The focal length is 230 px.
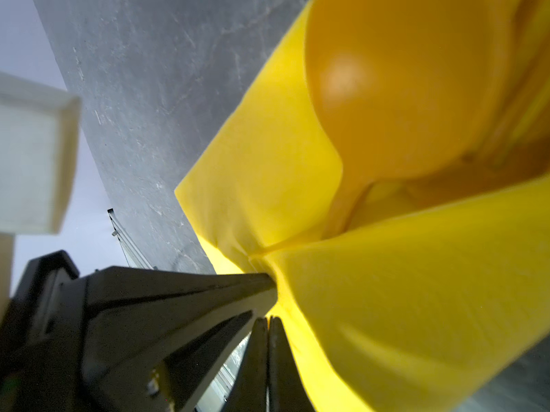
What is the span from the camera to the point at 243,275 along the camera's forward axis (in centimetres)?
12.0

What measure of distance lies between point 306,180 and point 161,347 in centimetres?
7.6

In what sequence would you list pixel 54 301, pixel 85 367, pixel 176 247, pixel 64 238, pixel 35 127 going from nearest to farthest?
pixel 35 127 → pixel 85 367 → pixel 54 301 → pixel 176 247 → pixel 64 238

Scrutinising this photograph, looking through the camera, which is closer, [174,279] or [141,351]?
[141,351]

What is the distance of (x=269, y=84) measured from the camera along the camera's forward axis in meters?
0.081

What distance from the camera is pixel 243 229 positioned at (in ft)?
0.413

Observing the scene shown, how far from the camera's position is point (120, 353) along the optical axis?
0.074 metres

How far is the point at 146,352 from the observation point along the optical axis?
0.078m

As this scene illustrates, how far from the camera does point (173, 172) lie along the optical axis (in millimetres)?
175

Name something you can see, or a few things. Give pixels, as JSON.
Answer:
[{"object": "orange-brown spoon bowl", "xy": [398, 90]}, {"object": "napkin", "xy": [434, 302]}]

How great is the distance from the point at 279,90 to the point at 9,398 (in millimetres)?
118

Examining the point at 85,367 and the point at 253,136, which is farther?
the point at 253,136

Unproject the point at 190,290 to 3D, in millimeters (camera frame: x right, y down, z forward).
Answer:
(-37, 35, 103)

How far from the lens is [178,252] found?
9.55 inches

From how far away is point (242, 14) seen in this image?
7.9cm

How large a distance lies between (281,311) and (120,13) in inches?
7.81

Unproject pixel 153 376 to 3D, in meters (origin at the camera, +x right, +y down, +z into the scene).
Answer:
(-0.045, 0.059, 0.086)

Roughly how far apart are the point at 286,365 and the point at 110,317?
64 mm
